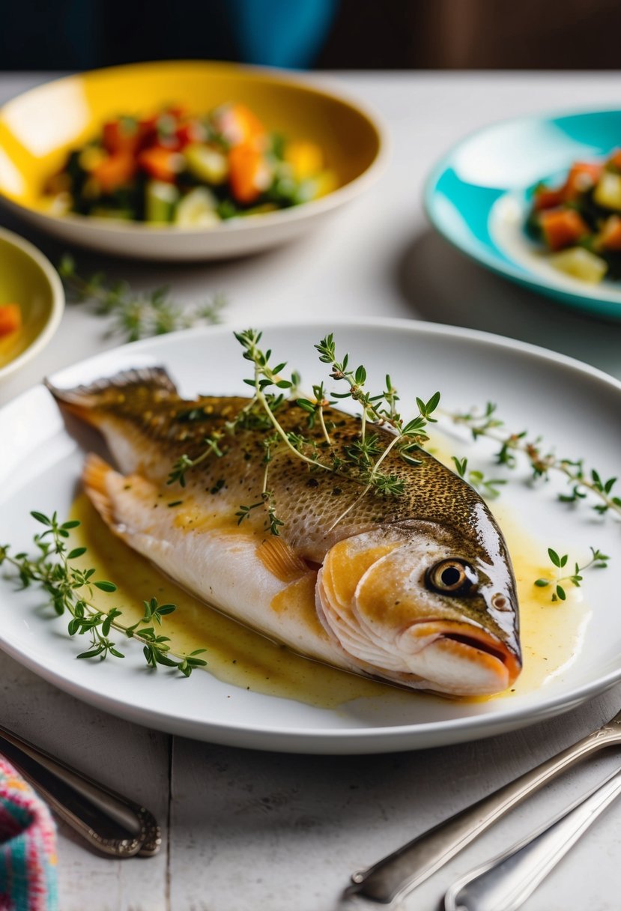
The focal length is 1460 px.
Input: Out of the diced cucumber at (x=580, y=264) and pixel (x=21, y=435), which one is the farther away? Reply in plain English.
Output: The diced cucumber at (x=580, y=264) is the farther one.
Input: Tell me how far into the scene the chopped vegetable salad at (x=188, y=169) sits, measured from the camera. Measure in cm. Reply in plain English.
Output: Somewhere near 79.6 cm.
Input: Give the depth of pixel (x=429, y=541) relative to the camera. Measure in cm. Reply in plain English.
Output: I'd estimate 50.0 cm.
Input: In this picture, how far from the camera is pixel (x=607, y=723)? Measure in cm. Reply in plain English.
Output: It's roughly 50.0 cm from the lens.
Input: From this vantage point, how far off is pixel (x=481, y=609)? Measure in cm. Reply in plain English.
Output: Roughly 48.1 cm.
